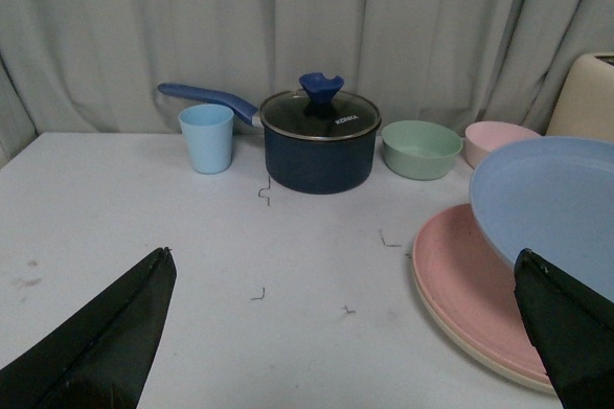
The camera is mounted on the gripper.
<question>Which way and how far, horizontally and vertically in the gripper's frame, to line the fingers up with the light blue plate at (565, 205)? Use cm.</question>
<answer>25 cm right; 16 cm down</answer>
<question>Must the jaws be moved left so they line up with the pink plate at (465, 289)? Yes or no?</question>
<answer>no</answer>
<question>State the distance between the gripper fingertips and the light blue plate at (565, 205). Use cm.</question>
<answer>39 cm</answer>
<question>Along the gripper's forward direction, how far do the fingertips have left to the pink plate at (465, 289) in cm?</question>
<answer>22 cm</answer>
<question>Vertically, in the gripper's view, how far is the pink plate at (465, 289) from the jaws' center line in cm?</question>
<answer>25 cm down</answer>
